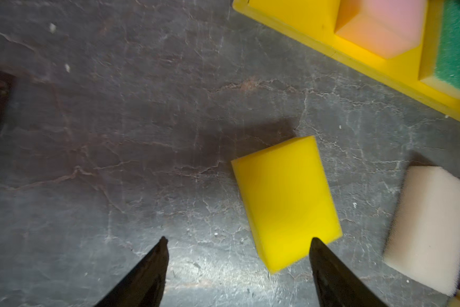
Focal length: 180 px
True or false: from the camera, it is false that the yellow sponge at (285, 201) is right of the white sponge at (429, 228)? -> true
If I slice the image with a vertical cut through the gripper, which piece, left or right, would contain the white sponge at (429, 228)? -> right
